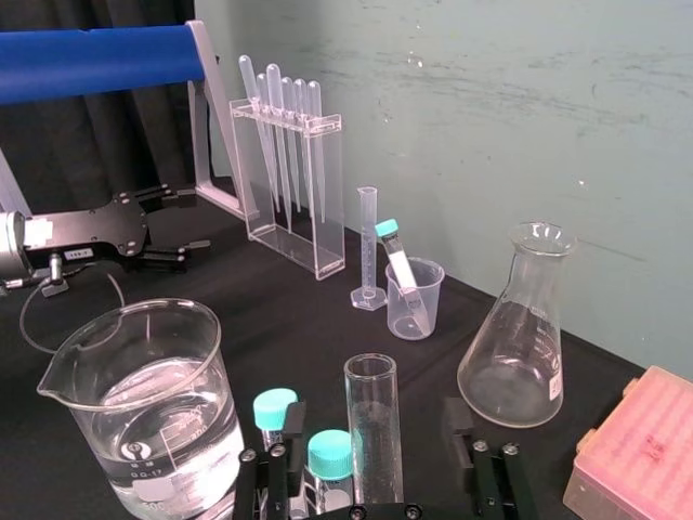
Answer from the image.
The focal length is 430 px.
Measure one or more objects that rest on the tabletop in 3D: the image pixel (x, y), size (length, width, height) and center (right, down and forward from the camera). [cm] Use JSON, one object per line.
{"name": "glass beaker", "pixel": [510, 374], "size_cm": [6.3, 6.1, 15.3], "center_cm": [12.9, 6.0, 31.9]}

